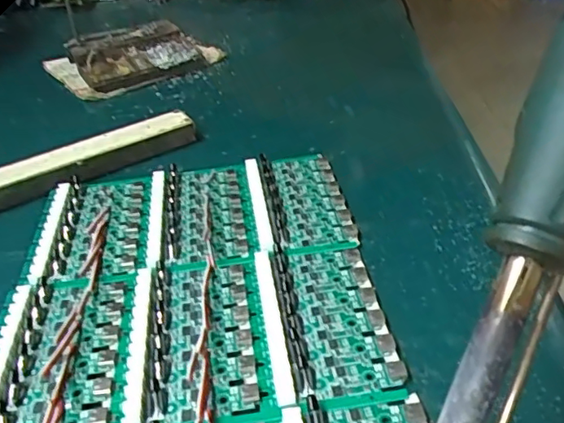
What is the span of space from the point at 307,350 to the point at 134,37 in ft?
1.376

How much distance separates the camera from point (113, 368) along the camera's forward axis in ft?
0.848

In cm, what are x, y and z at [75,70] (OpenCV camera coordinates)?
(-20.0, -13.6, 55.0)

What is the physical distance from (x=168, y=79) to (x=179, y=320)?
30.8 cm

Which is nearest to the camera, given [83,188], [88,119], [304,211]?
[304,211]

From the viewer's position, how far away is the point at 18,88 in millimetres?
526

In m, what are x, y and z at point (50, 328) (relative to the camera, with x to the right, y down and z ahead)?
(-0.115, 0.058, 0.283)

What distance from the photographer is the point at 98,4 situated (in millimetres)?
714

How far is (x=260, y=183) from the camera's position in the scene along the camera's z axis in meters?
0.371

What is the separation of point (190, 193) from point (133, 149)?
67 mm

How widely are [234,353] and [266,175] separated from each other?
150 millimetres

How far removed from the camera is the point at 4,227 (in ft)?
1.173

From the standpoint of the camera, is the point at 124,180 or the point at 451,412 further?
the point at 124,180

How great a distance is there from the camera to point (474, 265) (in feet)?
0.986

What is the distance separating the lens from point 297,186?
371 millimetres

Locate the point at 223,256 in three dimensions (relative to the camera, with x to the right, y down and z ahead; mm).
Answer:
(-33, 25, 319)

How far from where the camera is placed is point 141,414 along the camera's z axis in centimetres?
23.5

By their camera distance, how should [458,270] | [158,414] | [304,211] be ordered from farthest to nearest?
[304,211] > [458,270] > [158,414]

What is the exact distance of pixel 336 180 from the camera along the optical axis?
37.3 cm

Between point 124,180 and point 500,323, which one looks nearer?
point 500,323

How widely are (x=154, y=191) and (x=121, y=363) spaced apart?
0.138m

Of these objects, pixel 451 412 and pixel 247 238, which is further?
pixel 247 238

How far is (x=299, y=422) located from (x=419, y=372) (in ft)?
0.196
